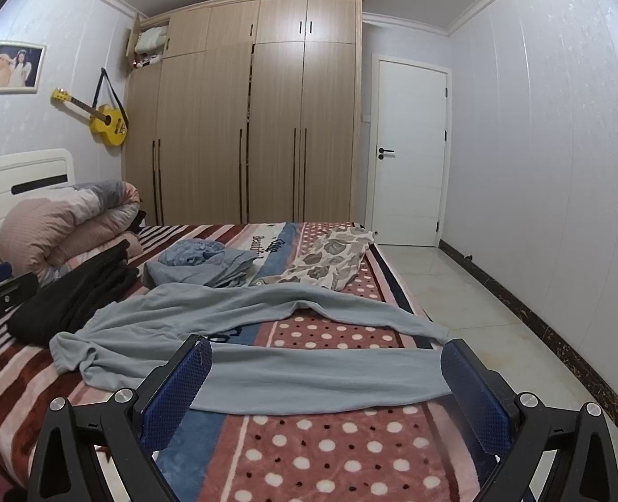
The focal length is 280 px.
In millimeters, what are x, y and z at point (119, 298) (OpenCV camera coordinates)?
(-570, 134, 674)

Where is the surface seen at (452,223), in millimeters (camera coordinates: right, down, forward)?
(1499, -296, 2595)

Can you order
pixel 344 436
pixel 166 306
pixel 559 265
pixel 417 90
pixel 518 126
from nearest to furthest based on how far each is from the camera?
pixel 344 436, pixel 166 306, pixel 559 265, pixel 518 126, pixel 417 90

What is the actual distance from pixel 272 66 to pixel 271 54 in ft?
0.383

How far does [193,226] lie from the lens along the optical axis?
1.505 meters

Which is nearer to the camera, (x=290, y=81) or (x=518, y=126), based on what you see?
(x=518, y=126)

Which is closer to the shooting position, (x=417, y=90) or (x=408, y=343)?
(x=408, y=343)

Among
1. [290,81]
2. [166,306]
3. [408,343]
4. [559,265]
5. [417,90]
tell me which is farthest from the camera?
[417,90]

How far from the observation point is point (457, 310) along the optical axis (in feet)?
5.204

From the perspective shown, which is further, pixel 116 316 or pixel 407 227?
pixel 407 227

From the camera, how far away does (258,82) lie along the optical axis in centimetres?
194.0

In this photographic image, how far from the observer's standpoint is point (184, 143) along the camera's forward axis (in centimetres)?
210.9

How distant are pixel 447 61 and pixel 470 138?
1.053 metres

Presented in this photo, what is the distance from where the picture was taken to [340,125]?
2052mm

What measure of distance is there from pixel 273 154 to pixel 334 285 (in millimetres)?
1694

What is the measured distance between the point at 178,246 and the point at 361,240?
71.6cm

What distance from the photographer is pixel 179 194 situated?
225.0 centimetres

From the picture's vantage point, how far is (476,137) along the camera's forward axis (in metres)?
1.991

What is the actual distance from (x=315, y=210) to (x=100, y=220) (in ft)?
5.491

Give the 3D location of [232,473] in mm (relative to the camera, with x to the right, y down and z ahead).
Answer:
(-98, 265, 241)

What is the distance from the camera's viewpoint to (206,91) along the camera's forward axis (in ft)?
6.435

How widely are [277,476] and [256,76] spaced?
243.7 centimetres

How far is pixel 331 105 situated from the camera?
199.8 centimetres
